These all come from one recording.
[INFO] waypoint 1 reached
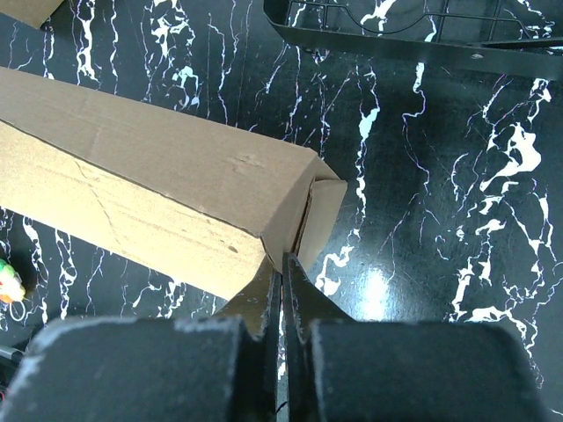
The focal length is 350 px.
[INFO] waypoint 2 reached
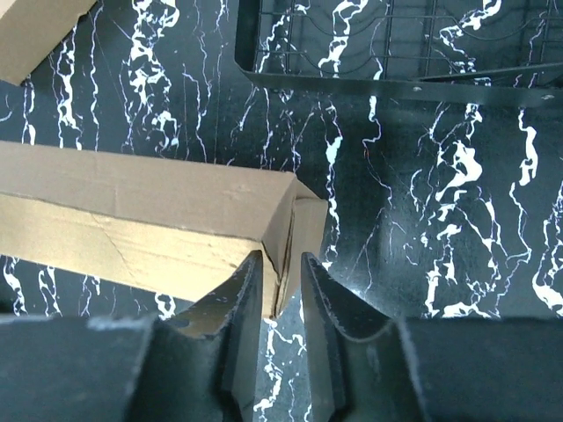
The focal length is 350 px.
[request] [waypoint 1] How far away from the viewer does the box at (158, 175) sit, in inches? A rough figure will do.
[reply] about 6in
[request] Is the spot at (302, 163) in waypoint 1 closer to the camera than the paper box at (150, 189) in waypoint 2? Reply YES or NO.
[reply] YES
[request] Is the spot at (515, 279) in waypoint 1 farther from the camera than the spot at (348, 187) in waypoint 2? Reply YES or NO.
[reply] NO
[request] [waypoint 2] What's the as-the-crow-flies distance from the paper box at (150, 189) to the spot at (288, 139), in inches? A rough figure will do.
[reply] about 8in
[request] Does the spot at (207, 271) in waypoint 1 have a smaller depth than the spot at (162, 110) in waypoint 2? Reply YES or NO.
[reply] YES
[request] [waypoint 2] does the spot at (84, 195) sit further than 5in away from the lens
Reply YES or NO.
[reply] YES
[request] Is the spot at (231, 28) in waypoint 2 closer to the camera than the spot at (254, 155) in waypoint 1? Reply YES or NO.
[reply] NO
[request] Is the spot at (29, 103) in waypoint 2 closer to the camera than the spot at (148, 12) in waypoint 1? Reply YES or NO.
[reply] NO
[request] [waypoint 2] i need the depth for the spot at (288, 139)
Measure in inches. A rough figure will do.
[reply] about 14in
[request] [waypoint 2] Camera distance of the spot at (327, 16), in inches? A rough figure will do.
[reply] about 13in
